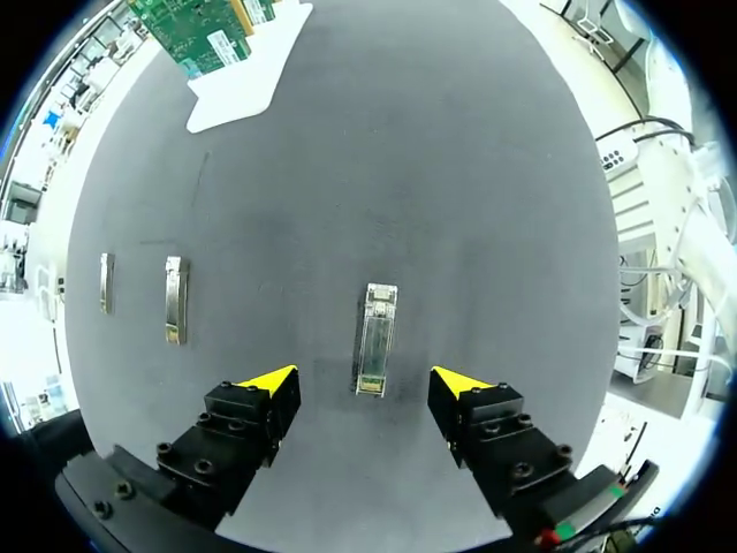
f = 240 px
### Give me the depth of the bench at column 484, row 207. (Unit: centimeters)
13 cm.

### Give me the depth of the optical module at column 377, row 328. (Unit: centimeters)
12 cm.

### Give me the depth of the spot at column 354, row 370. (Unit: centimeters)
12 cm.

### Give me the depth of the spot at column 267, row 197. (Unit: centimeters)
13 cm.

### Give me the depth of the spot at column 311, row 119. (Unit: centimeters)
13 cm.

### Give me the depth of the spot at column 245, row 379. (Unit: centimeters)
12 cm.

